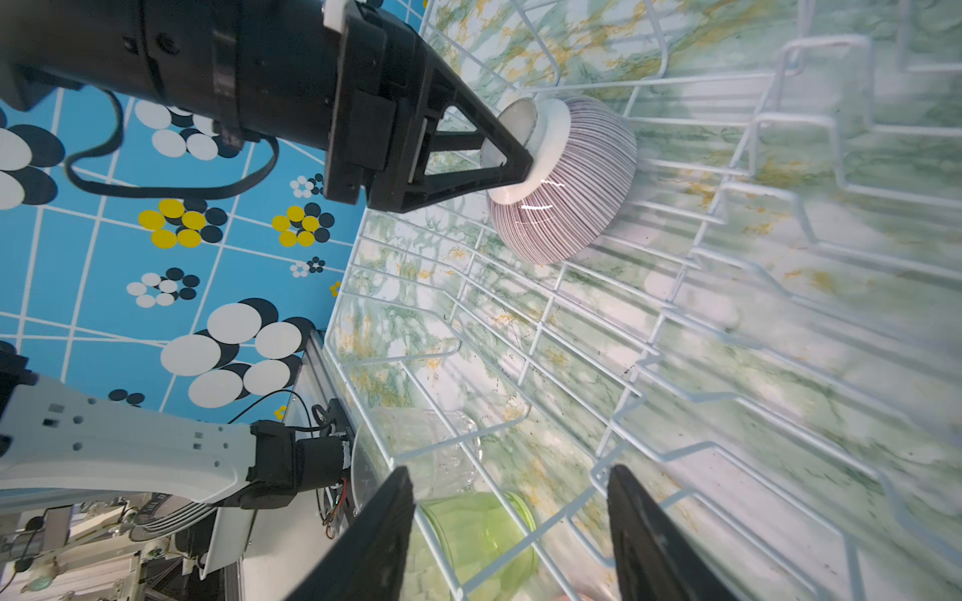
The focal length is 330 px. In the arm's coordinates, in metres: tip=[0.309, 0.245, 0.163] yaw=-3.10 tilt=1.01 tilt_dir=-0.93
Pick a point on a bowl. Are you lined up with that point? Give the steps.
Bowl: at (567, 209)
Where the gripper would land if lowered vertically: (504, 482)
Gap right in the picture: about -0.017 m (measured parallel to the ground, though from here the point appears right of the landing spot)
Gap up in the picture: about 0.121 m
Picture right, in the arm's axes = (cos(yaw), sin(yaw)) = (cos(-3.10), sin(-3.10)) = (-0.999, -0.042)
Picture up, in the arm's axes = (-sin(yaw), cos(yaw)) = (0.042, -0.999)
Move = gap right * picture right + gap up * picture up = -0.017 * (-0.999, -0.042) + 0.121 * (0.042, -0.999) = (0.022, -0.120) m
Target = tip + move = (0.309, 0.245) + (0.022, -0.120) = (0.331, 0.125) m
Length of the move = sqrt(0.022^2 + (-0.120)^2) = 0.122 m
Lined up (within 0.02 m)? 0.122 >= 0.02, so no
